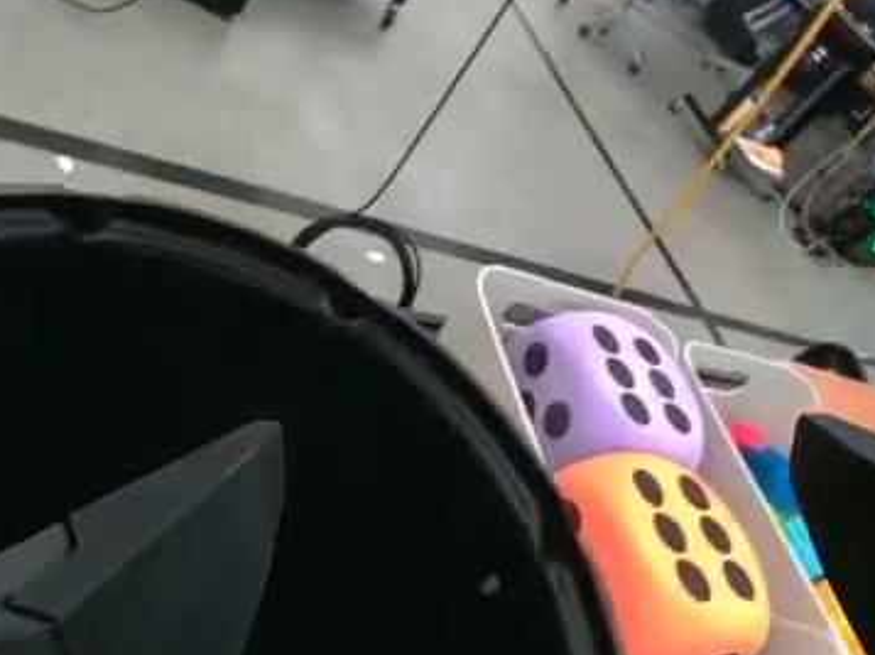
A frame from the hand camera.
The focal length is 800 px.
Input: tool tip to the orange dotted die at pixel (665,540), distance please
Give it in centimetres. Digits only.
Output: 20.3
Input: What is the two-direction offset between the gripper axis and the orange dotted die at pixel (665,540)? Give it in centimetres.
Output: right: 6.4, down: 12.5
